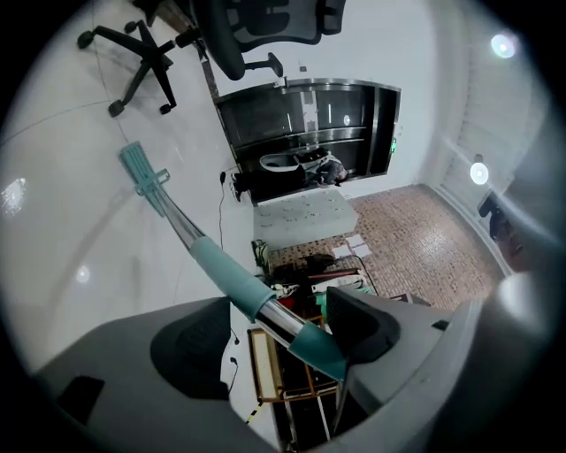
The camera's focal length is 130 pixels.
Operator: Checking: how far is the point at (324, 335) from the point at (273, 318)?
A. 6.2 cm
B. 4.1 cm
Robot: B. 4.1 cm
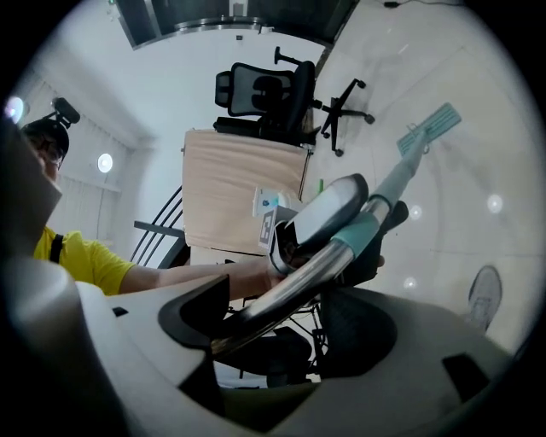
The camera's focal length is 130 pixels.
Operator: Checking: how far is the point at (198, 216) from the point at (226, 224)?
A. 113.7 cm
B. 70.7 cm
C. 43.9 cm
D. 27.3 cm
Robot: C. 43.9 cm
